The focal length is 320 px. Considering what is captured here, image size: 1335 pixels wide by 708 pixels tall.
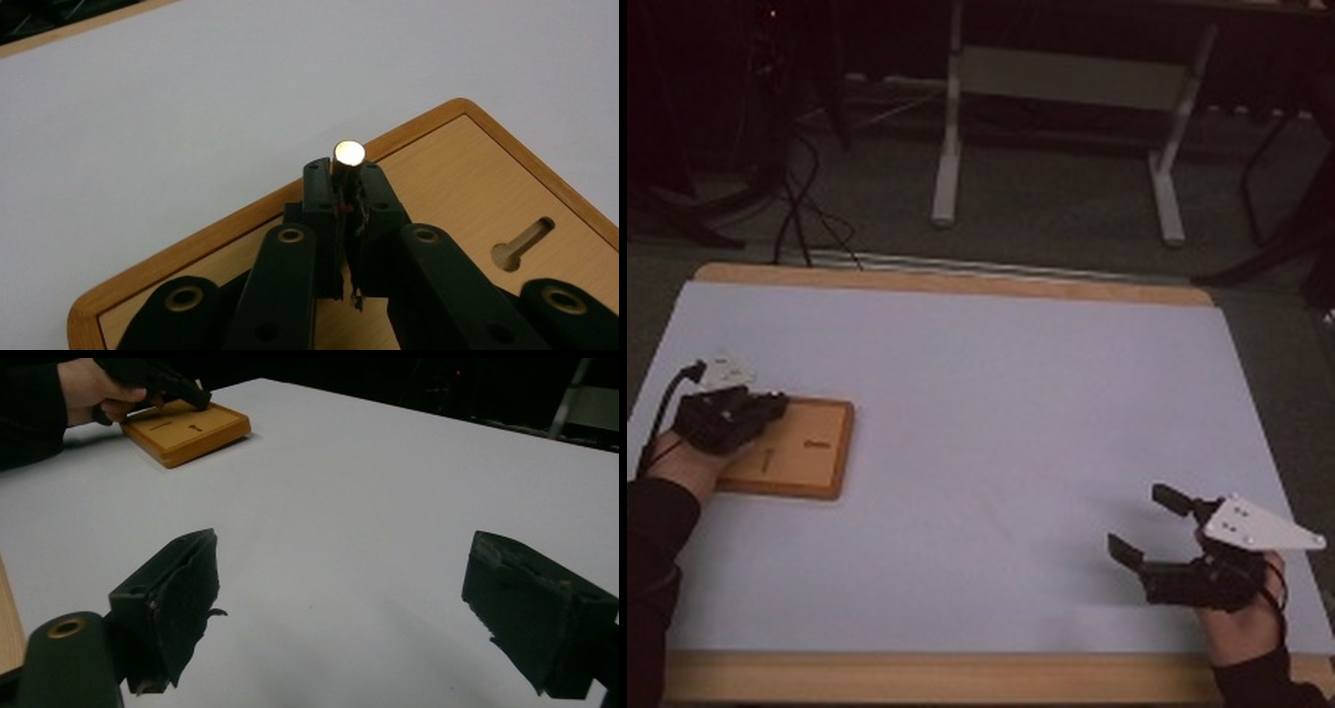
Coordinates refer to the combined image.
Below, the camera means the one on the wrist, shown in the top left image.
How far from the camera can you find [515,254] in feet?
0.429

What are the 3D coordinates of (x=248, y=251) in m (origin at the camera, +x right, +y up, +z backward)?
(-0.023, -0.029, -0.118)

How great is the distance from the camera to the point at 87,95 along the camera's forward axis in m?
0.193

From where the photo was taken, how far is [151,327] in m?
0.051

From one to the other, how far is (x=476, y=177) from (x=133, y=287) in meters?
0.155

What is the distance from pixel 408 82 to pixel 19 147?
0.222m

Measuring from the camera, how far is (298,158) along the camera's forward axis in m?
0.162

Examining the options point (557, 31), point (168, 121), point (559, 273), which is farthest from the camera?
point (557, 31)

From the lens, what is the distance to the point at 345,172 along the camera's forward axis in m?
0.087

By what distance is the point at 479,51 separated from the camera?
209mm

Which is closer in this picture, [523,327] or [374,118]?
[523,327]

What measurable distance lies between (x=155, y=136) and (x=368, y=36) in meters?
0.155

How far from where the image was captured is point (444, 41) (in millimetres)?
216

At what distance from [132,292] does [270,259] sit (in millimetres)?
80

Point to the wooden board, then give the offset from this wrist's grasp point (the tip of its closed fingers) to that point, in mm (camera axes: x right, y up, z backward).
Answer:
[467, 181], offset (66, 4, -37)

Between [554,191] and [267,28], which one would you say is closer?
[554,191]

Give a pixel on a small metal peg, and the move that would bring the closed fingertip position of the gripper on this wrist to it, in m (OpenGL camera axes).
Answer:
[348, 161], offset (0.001, 0.011, 0.028)

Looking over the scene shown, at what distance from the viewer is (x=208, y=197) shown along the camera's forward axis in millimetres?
150

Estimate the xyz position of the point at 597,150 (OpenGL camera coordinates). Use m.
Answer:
(0.147, 0.012, -0.161)
